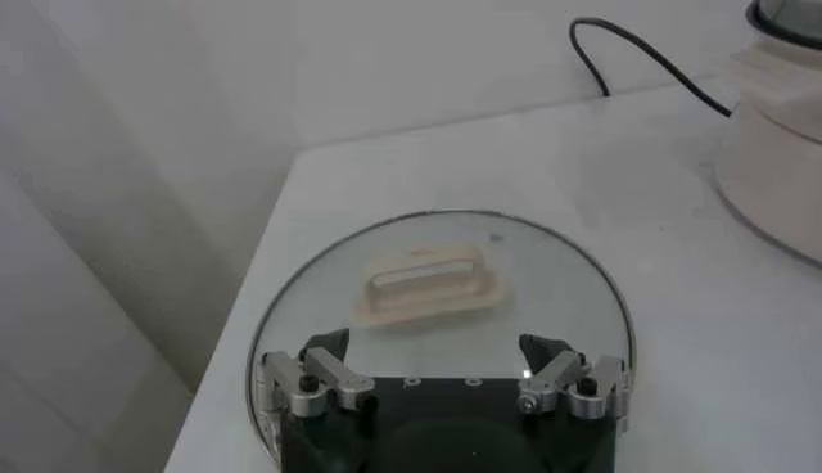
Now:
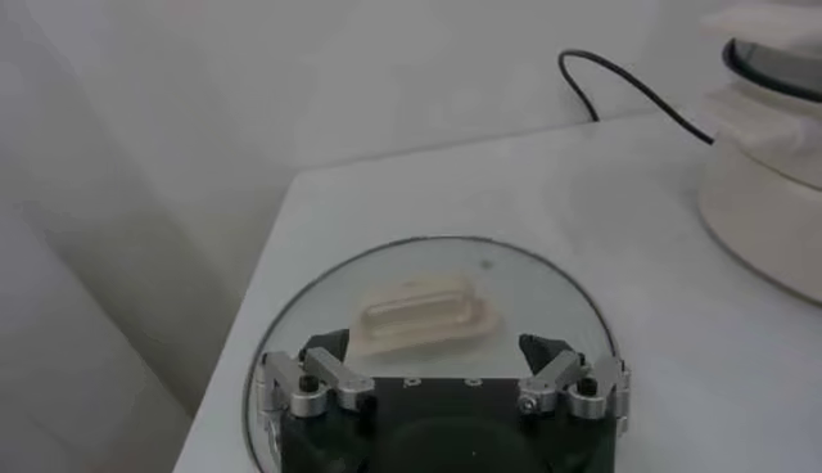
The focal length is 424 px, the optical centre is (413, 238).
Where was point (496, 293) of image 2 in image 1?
[505, 266]
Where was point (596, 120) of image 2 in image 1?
[607, 94]
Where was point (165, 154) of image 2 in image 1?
[165, 130]
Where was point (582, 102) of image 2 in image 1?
[593, 75]
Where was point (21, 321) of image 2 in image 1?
[22, 298]
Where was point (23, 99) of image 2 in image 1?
[19, 72]
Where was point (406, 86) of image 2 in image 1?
[411, 59]
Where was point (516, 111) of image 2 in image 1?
[525, 84]
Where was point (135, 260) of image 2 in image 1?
[137, 239]
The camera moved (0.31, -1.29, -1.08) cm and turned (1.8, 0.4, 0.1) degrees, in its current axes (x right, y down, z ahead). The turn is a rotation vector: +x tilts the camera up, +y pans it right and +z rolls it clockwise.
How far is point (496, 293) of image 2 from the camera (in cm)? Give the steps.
Match in image 1: (505, 266)
Lens distortion: small
Without the rotation = (505, 266) rotated by (-1.8, -0.4, -0.1) degrees = (502, 279)
Parallax in y = 279 - 293 = -14 px
Pixels from centre = 279 - 238 = 41 px
Depth = (focal length · move down - pixels from centre · move ahead) / parallax = (424 · (-1.29) - 41 · (-1.08)) / (-14) = (-546.96 - (-44.28)) / (-14) = -502.68 / (-14) = 35.9 cm
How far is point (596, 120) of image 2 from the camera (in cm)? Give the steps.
Match in image 1: (607, 94)
Lens distortion: small
Without the rotation = (607, 94) rotated by (-1.8, -0.4, -0.1) degrees = (601, 109)
Parallax in y = 109 - 120 = -11 px
Pixels from centre = 109 - 238 = -129 px
Depth = (focal length · move down - pixels from centre · move ahead) / parallax = (424 · (-1.29) - (-129) · (-1.08)) / (-11) = (-546.96 - 139.32) / (-11) = -686.28 / (-11) = 62.4 cm
